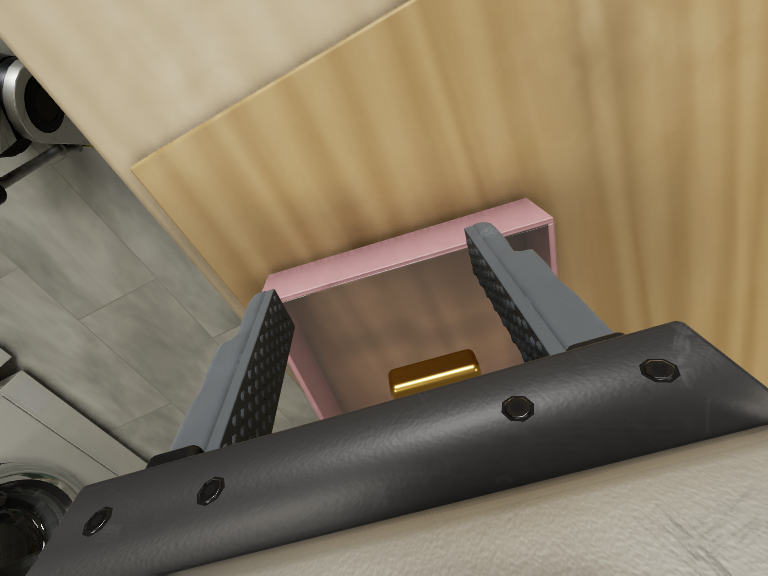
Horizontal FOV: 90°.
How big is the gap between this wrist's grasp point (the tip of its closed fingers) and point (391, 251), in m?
0.054

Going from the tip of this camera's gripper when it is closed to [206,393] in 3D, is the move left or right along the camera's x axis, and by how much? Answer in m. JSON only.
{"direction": "left", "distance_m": 0.045}

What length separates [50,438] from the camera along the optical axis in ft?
4.052

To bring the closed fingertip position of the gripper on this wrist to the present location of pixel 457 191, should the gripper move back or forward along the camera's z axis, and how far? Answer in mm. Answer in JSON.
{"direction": "forward", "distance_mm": 56}

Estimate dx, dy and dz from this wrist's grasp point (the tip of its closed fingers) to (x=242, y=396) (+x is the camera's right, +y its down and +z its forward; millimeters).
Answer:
(-35, 33, -49)

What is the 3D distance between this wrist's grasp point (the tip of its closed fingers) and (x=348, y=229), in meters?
0.070

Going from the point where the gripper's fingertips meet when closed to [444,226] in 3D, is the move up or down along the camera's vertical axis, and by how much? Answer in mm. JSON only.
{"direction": "up", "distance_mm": 30}

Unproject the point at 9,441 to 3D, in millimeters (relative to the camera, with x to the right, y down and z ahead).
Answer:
(-1106, 453, 1133)

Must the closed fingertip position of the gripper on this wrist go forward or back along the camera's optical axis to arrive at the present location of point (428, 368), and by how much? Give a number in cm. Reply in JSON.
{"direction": "forward", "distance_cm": 5.5}

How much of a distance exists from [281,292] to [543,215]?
0.451ft

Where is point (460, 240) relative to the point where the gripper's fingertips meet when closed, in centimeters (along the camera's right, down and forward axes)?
(4.2, -2.0, 3.9)

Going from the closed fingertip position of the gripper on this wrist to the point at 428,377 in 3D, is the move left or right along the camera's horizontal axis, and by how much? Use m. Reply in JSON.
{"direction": "right", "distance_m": 0.027}

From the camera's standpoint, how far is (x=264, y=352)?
124mm

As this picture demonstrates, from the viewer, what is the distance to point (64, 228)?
104.7 centimetres

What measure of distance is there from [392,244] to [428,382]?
0.076 metres

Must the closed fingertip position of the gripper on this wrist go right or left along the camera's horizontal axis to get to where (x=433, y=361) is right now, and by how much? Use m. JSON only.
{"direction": "right", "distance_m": 0.031}

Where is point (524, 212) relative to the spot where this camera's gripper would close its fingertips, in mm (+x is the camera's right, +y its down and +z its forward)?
(76, -35, 45)

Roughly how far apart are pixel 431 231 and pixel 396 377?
82 millimetres

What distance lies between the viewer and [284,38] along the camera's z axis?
17.5 centimetres

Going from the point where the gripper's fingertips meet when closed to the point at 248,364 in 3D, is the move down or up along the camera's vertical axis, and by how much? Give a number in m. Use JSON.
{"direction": "down", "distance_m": 0.026}
